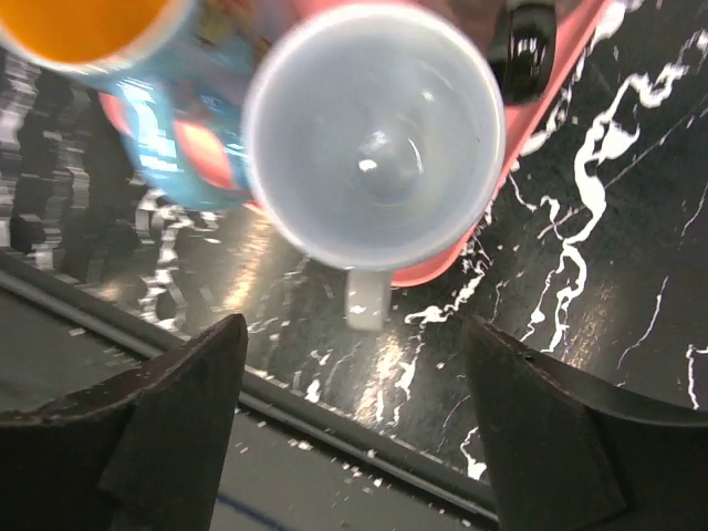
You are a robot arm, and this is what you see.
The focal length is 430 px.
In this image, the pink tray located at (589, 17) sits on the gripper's right.
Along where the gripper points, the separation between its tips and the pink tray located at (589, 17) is 146 mm.
